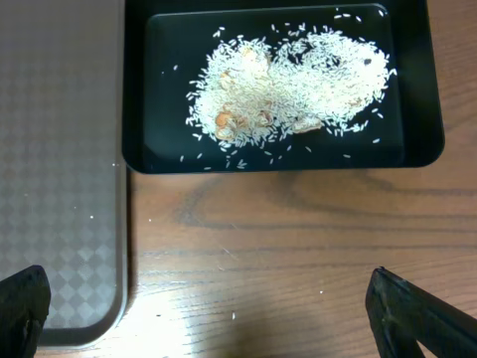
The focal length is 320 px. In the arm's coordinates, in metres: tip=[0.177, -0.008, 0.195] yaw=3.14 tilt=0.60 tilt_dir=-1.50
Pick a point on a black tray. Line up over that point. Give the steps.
Black tray: pixel (170, 28)
Spot straight below the gripper: (216, 252)
Gap right in the image ≈ -0.046 m
Gap up in the image ≈ 0.226 m
Image right, in the arm's axes = (cos(yaw), sin(yaw)) = (cos(3.14), sin(3.14)) = (-1.000, 0.002)
Image up, in the arm's axes = (-sin(yaw), cos(yaw)) = (-0.002, -1.000)
Move = gap right * image right + gap up * image up = -0.046 * (-1.000, 0.002) + 0.226 * (-0.002, -1.000) = (0.046, -0.226) m
Goal = tip + move = (0.177, -0.008) + (0.046, -0.226) = (0.223, -0.234) m
Distance to move = sqrt(0.046^2 + (-0.226)^2) = 0.231 m
Lined up already (within 0.02 m)? 0.231 >= 0.02, so no
